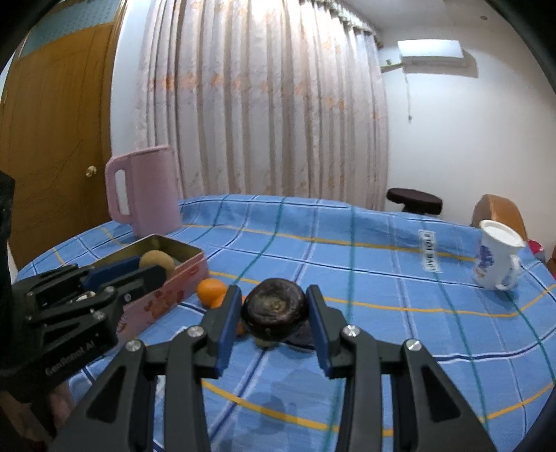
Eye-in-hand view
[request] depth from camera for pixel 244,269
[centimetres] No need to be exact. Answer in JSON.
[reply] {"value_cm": 32}
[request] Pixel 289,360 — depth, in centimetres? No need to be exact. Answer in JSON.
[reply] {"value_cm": 17}
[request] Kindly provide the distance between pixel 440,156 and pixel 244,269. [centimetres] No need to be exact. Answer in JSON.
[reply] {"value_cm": 252}
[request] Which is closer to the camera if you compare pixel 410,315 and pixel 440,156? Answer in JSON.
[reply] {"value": "pixel 410,315"}
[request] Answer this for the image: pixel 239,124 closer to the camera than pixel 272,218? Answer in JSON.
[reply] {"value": false}
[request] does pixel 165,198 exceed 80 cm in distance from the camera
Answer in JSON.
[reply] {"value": false}
